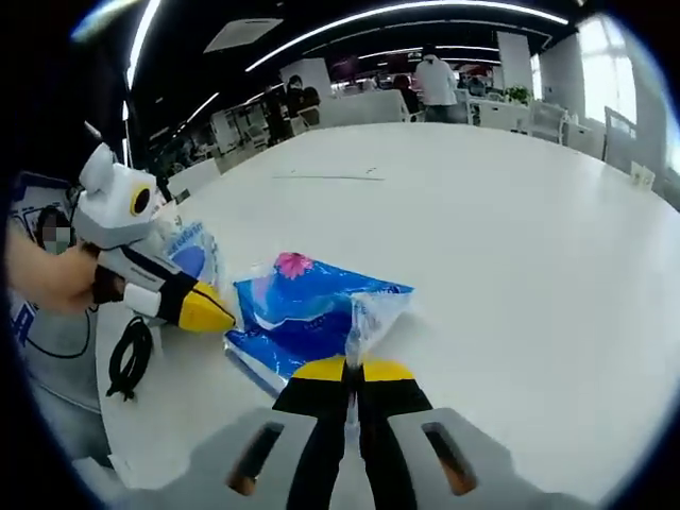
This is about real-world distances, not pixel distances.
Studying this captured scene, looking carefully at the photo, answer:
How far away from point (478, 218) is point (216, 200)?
0.574 metres

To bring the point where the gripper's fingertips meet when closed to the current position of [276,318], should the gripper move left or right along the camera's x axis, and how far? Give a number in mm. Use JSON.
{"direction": "left", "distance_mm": 64}

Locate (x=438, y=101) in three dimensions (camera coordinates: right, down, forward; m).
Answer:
(0.952, -1.690, 1.839)

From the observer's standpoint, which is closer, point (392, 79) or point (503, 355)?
point (503, 355)

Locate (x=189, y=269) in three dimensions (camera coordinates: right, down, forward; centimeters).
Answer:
(-21.9, 1.5, 25.0)

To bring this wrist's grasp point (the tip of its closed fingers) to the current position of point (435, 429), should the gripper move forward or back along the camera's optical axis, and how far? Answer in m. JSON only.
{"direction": "back", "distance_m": 0.078}

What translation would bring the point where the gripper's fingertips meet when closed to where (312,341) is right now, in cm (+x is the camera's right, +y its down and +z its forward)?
(-3.5, -0.2, 0.8)

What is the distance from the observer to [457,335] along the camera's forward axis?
5.38 inches

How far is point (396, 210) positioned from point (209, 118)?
18.299 feet

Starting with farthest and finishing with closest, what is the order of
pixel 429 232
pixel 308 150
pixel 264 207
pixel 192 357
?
pixel 308 150, pixel 264 207, pixel 429 232, pixel 192 357

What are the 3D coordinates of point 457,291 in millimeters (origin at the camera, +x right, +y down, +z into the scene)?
(86, 27, 163)

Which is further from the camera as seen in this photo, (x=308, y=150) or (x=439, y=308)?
(x=308, y=150)

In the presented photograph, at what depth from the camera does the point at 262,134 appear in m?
4.051

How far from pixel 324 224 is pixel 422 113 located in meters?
2.591

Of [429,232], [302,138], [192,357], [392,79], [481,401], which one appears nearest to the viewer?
[481,401]

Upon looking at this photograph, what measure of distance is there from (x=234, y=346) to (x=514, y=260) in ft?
0.853

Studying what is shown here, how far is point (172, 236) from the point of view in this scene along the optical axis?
31.7 centimetres

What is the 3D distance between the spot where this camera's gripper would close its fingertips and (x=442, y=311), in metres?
0.065

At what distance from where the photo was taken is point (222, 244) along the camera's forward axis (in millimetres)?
299

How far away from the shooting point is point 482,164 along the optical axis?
0.346m

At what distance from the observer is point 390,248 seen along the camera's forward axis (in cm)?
21.8

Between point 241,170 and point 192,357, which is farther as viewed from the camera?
point 241,170

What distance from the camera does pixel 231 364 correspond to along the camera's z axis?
0.491ft

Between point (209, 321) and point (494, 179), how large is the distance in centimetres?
41.6

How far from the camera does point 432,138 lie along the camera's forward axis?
0.517 m

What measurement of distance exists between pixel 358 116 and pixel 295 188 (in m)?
0.821

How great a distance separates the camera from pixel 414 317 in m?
0.156
